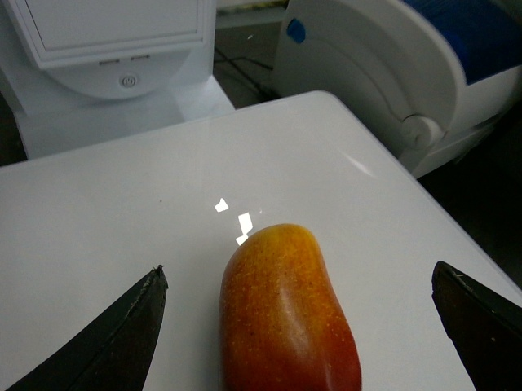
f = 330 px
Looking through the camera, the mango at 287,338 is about 5 inches away.
